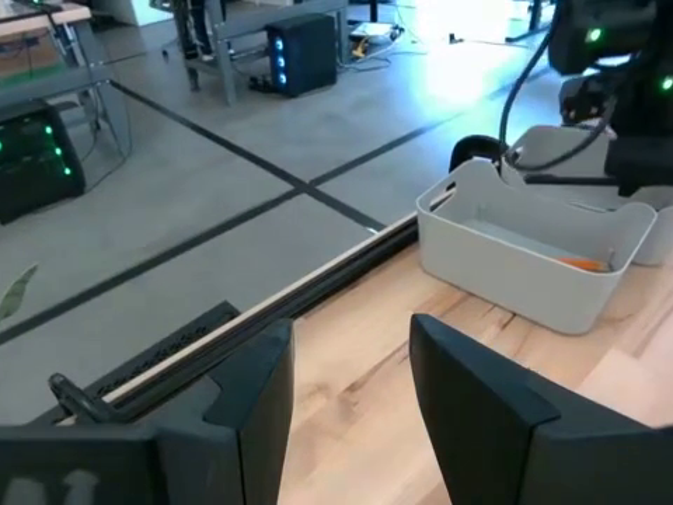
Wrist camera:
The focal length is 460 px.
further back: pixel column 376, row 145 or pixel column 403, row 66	pixel column 403, row 66
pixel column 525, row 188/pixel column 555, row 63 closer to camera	pixel column 555, row 63
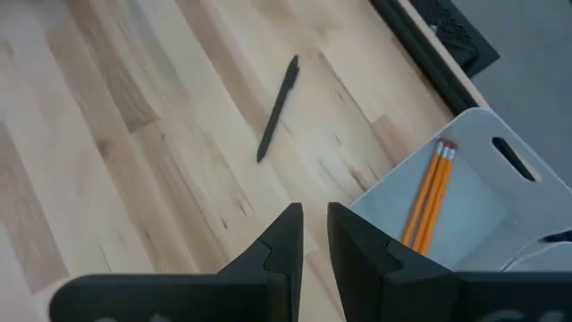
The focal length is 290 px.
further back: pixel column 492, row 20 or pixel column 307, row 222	pixel column 492, row 20
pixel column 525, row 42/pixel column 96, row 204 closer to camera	pixel column 96, row 204
